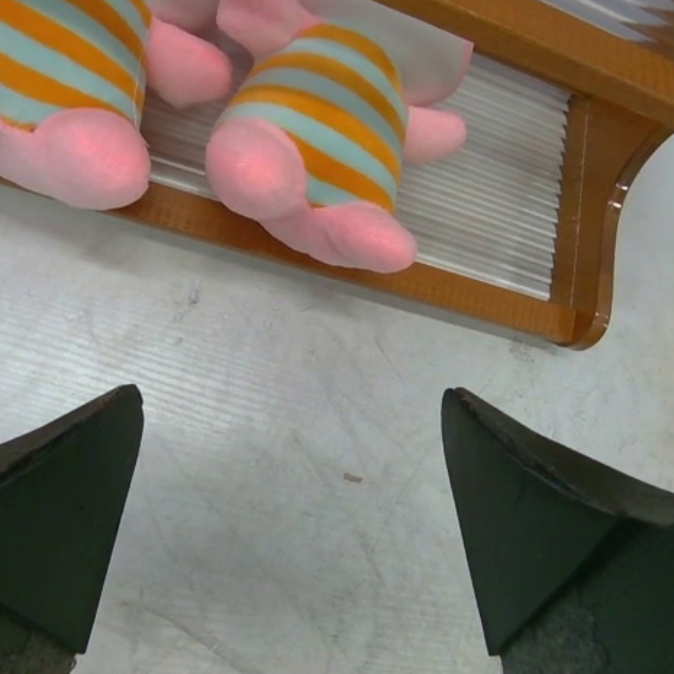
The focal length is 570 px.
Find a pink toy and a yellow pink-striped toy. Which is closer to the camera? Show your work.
Pink toy: at (313, 138), depth: about 21.9 cm
Yellow pink-striped toy: at (23, 73), depth: about 19.3 cm
Depths: 19.3 < 21.9
Closer: yellow pink-striped toy
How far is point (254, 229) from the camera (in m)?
0.277
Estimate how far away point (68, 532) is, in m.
0.105
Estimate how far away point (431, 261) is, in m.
0.329
